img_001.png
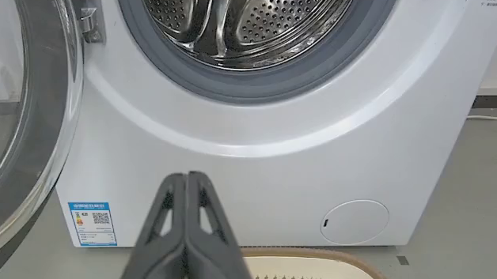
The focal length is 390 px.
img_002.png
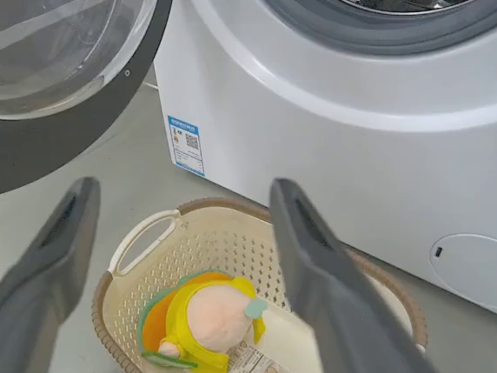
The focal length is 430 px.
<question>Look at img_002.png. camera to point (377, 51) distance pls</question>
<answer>46.6 centimetres</answer>
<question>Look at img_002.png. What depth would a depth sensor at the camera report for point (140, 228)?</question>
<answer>48.2 centimetres</answer>
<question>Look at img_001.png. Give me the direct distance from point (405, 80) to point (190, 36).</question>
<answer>48.1 centimetres</answer>
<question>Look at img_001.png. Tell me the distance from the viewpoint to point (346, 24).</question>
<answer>51.4 centimetres</answer>
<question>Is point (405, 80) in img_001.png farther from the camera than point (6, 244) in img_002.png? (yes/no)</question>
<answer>No</answer>
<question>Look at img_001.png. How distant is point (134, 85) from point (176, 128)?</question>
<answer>8.6 centimetres</answer>
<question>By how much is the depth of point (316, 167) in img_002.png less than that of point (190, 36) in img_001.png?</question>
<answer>26.6 centimetres</answer>
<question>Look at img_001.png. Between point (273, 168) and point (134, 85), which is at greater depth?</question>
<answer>Point (273, 168)</answer>
